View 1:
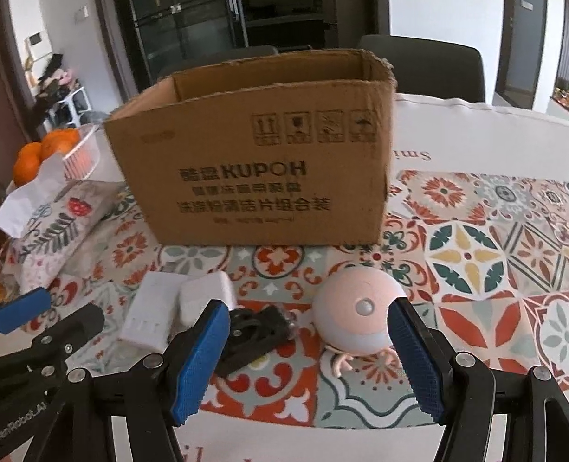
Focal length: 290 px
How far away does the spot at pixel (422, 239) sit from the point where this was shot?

Roughly 251 mm.

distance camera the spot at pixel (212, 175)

Roughly 214 mm.

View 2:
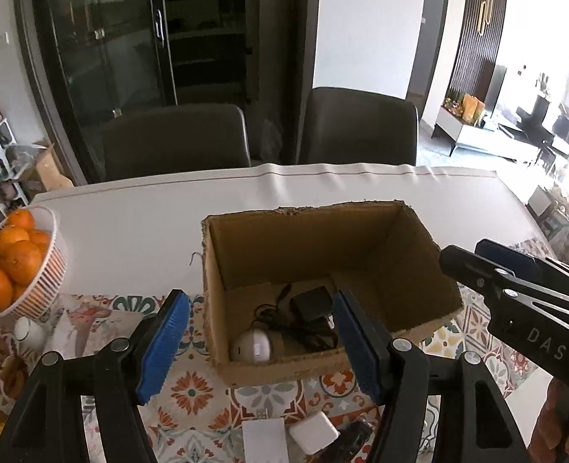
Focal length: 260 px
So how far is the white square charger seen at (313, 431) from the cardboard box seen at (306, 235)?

Roughly 223 mm.

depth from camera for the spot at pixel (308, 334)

Roughly 301 mm.

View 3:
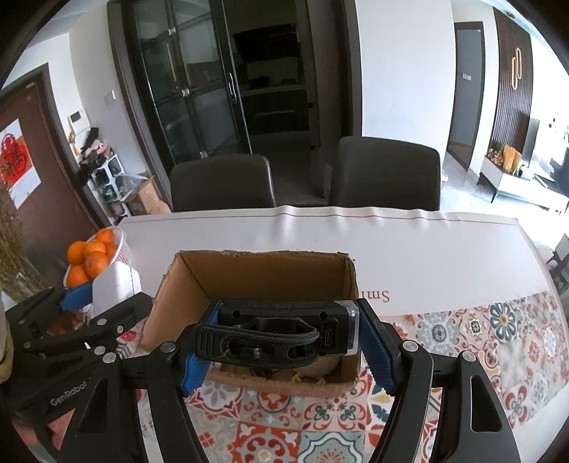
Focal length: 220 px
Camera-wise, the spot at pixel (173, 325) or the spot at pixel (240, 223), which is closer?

The spot at pixel (173, 325).

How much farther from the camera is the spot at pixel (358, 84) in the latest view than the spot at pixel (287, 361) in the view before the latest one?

722 mm.

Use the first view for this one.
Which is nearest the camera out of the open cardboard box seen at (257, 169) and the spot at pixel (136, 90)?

The open cardboard box seen at (257, 169).

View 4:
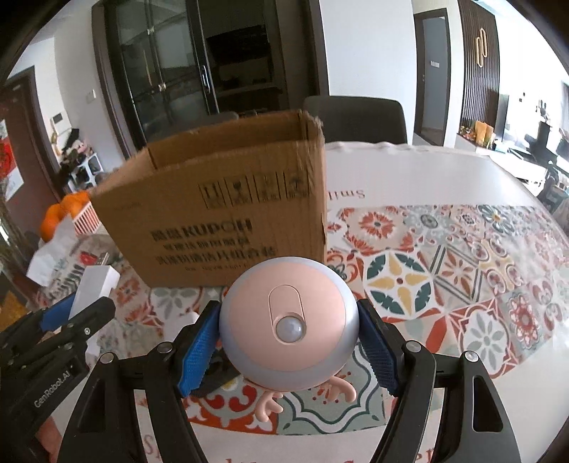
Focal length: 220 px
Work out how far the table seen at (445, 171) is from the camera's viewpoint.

Roughly 393 mm.

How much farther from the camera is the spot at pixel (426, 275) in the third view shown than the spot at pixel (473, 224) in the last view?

104 mm.

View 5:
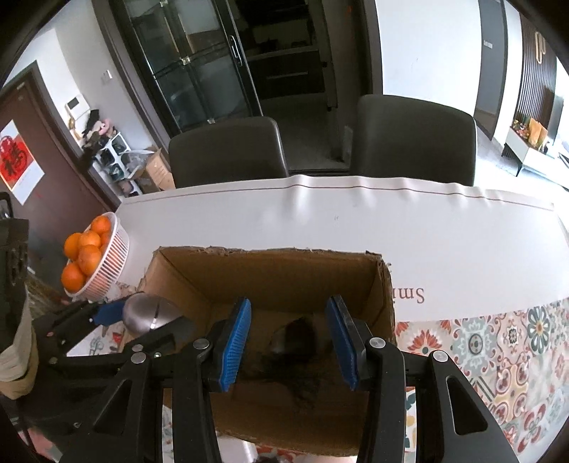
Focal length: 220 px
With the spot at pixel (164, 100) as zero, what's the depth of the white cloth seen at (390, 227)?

Roughly -753 mm.

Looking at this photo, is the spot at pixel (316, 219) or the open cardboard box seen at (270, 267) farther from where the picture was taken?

The spot at pixel (316, 219).

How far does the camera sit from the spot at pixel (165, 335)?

Roughly 106 mm.

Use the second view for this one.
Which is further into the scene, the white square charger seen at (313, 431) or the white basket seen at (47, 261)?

The white basket.

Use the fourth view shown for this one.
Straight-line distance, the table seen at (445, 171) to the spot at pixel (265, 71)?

Roughly 3179 mm.

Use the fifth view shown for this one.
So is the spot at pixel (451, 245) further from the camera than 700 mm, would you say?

No.

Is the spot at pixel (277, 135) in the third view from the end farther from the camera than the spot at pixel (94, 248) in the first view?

Yes.

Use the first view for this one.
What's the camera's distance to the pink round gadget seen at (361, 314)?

Roughly 177 mm.

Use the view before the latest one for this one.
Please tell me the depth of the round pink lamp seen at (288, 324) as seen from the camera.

Roughly 90 mm.

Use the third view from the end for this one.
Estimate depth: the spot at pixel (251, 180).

Roughly 579 mm.

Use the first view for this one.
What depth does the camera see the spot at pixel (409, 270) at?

Roughly 230 mm.

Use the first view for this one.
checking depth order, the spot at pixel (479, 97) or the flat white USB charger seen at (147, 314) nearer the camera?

The flat white USB charger seen at (147, 314).

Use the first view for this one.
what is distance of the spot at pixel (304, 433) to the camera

Roughly 154 mm.

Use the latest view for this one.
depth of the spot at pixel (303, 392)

Roughly 219 mm.

